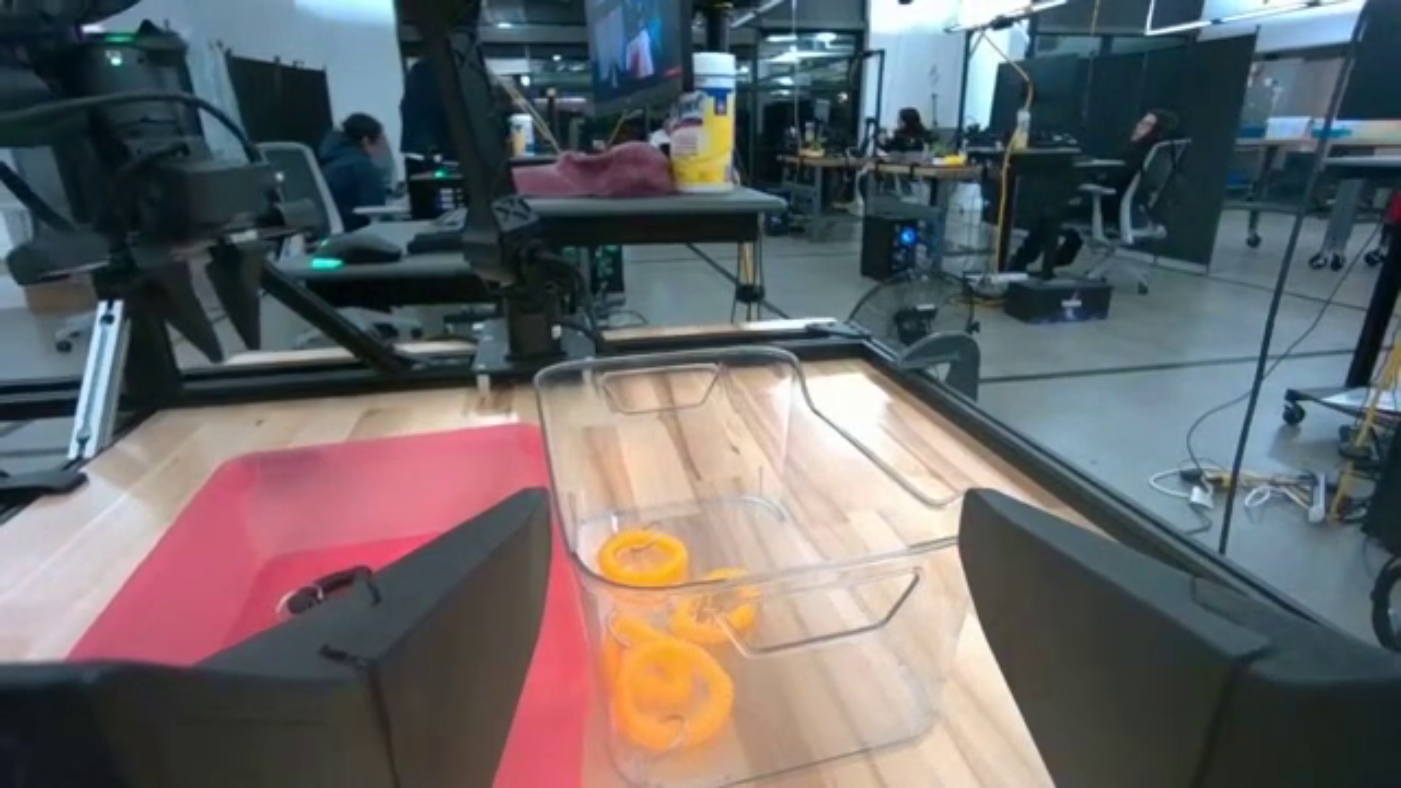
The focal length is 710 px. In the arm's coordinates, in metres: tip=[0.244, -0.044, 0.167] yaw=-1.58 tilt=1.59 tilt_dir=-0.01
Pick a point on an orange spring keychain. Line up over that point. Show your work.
Orange spring keychain: pixel (640, 554)
Where the gripper would land: below the image
Gap right in the image ≈ -0.040 m
Gap up in the image ≈ 0.251 m
Image right, in the arm's axes = (cos(yaw), sin(yaw)) = (cos(-1.58), sin(-1.58)) = (-0.009, -1.000)
Image up, in the arm's axes = (-sin(yaw), cos(yaw)) = (1.000, -0.009)
Move = gap right * image right + gap up * image up = -0.040 * (-0.009, -1.000) + 0.251 * (1.000, -0.009) = (0.251, 0.038) m
Goal = tip + move = (0.244, -0.044) + (0.251, 0.038) = (0.495, -0.006) m
Length of the move = sqrt(0.251^2 + 0.038^2) = 0.254 m
Lined up already (within 0.02 m)? 0.254 >= 0.02, so no
